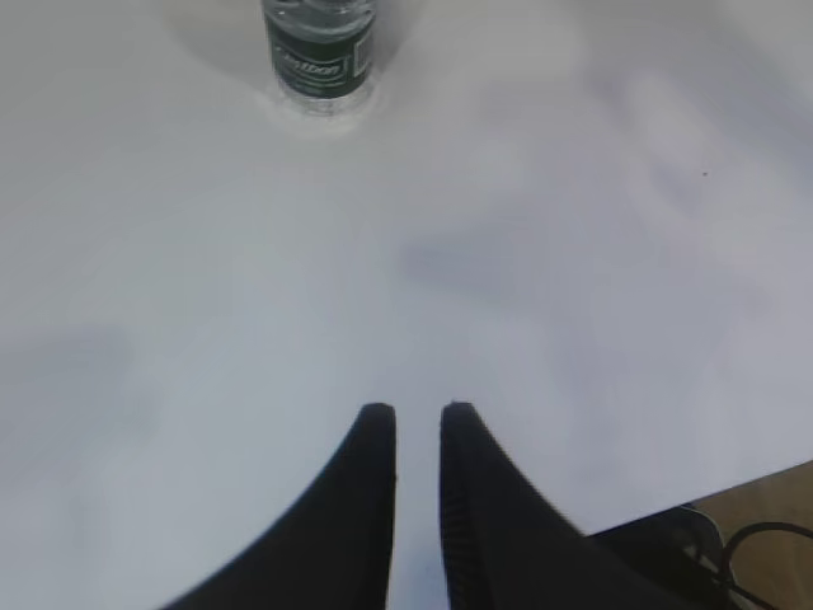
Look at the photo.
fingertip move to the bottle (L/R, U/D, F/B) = left 1.8 in; up 2.9 in; forward 9.1 in
